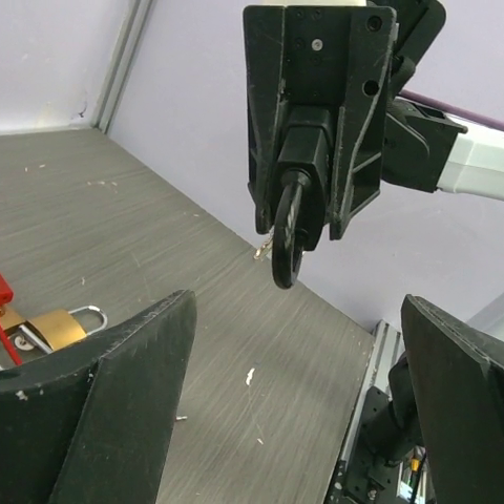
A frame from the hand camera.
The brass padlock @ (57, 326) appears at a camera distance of 44 cm.
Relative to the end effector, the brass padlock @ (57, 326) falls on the left.
